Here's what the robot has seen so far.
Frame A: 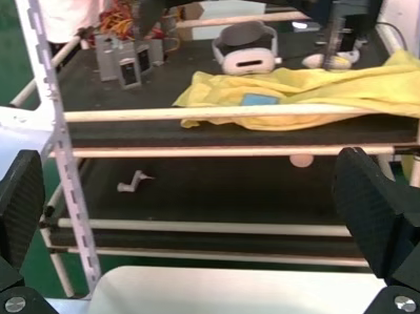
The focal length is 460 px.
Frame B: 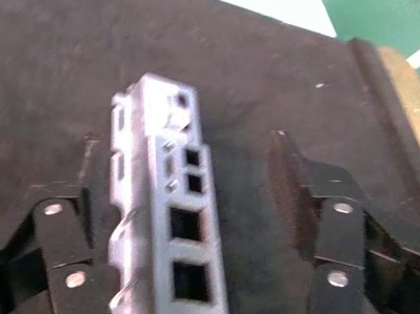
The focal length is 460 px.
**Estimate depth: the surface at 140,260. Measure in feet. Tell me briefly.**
0.5 feet from the camera.

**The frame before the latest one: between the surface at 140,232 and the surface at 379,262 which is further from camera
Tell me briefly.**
the surface at 140,232

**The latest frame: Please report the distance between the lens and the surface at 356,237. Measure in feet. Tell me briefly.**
Roughly 0.4 feet from the viewpoint.

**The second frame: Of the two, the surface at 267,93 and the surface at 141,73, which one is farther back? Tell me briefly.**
The surface at 267,93 is farther.

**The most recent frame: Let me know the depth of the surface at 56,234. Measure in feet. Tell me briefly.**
I'd estimate 0.3 feet.

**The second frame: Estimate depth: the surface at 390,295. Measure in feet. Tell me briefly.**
0.4 feet, roughly.

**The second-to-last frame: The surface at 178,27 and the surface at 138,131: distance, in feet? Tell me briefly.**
Straight line: 2.1 feet.

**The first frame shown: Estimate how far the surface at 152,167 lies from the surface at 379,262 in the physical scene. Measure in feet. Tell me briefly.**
Straight line: 5.2 feet.

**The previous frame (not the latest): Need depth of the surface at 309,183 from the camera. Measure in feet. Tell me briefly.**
The camera is 5.1 feet from the surface at 309,183.

